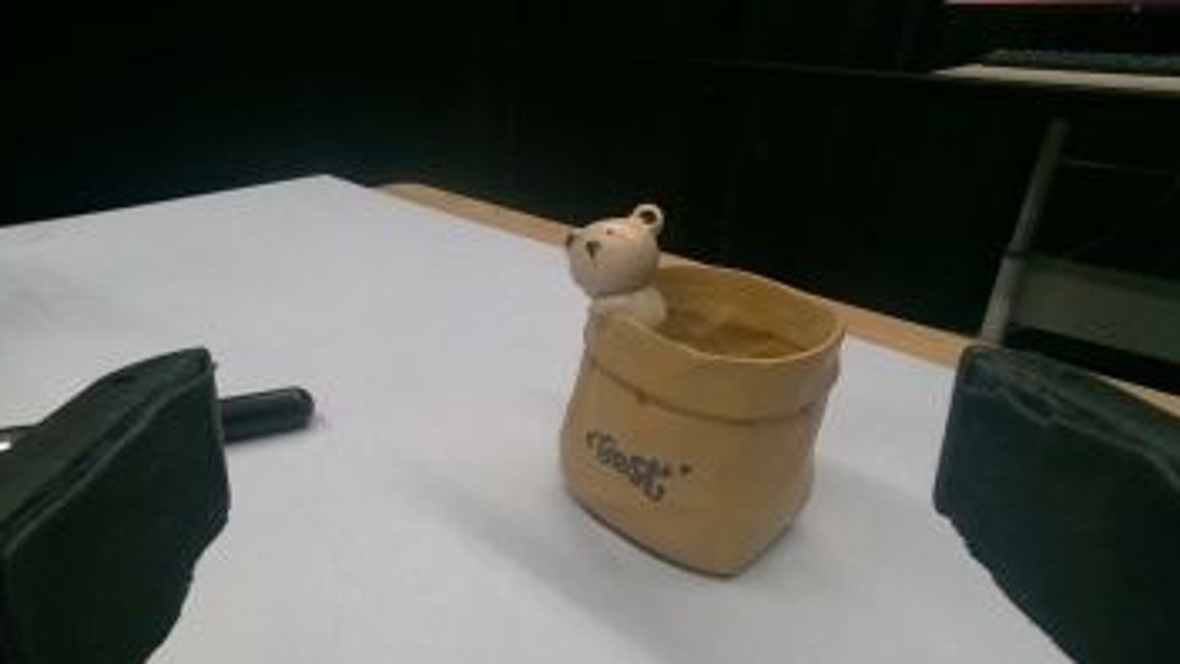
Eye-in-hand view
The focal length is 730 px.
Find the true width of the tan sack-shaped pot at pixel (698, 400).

7.5 cm

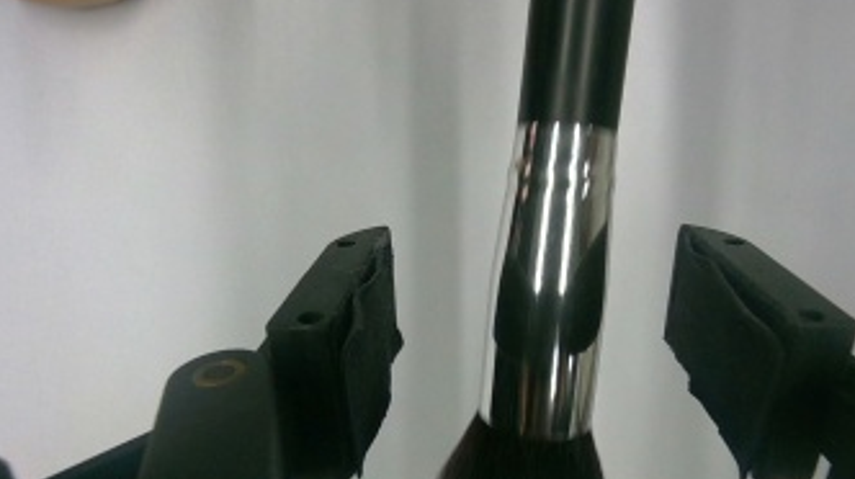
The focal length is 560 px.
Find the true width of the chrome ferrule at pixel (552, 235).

2.0 cm

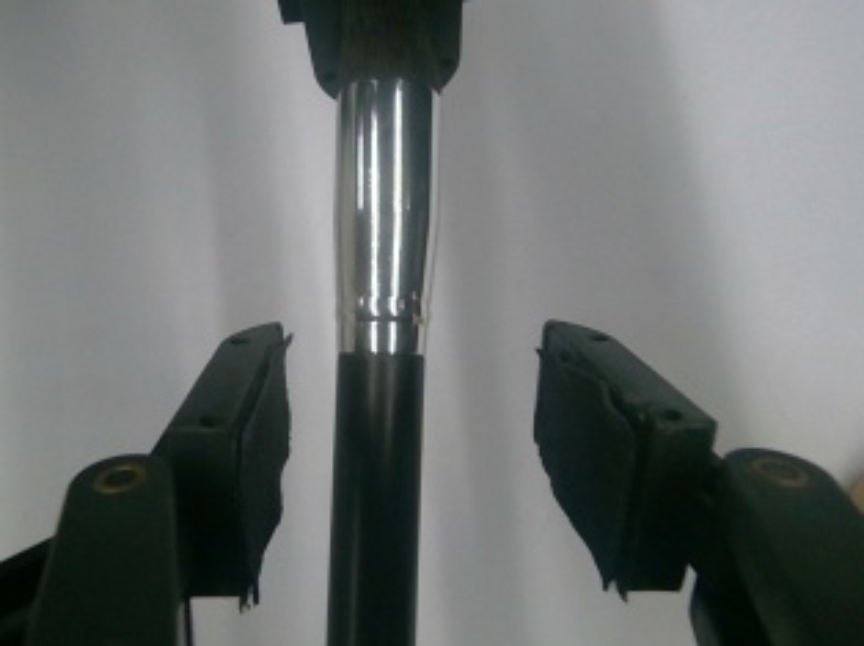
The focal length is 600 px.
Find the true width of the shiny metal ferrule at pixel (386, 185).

1.7 cm

